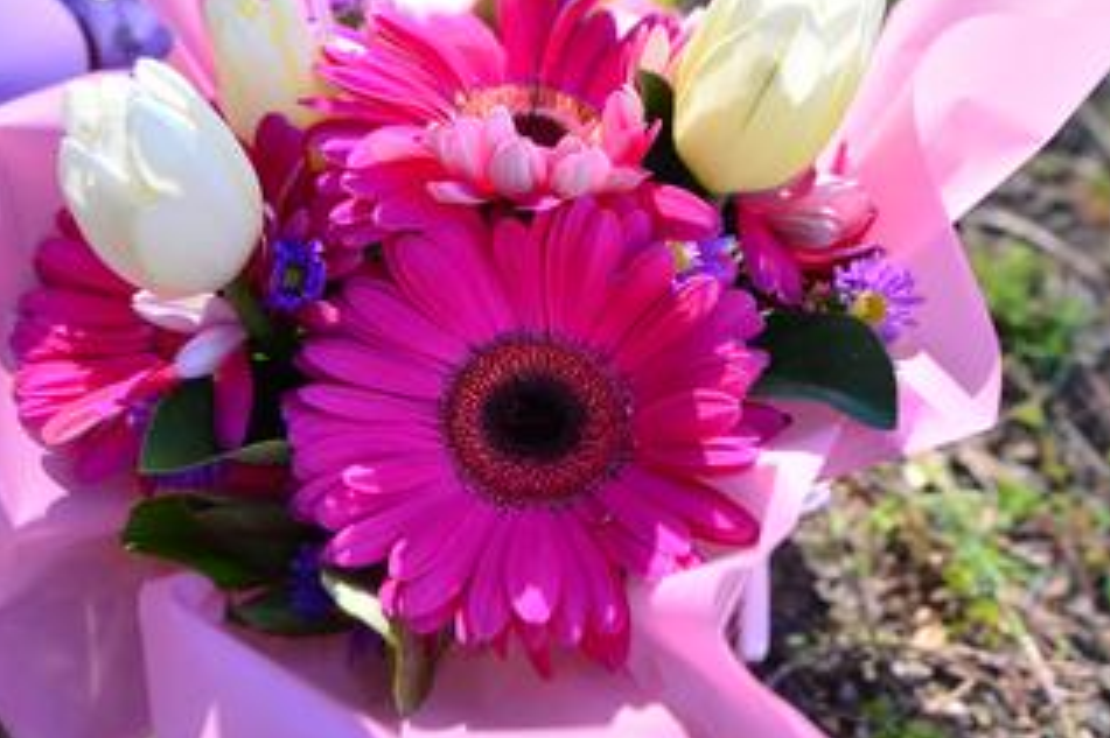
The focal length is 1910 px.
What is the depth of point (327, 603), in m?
0.40
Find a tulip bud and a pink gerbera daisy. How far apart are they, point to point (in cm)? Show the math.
Tulip bud: at (772, 68), depth ~ 40.2 cm
Pink gerbera daisy: at (526, 424), depth ~ 40.2 cm
Gap across the image ~ 9.1 cm
Depth gap = 40.2 - 40.2 = 0.0 cm
Distance = sqrt(gap across the image**2 + depth gap**2) = sqrt(9.1**2 + 0.0**2) = 9.1 cm
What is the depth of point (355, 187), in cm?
40.6
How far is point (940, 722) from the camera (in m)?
0.56
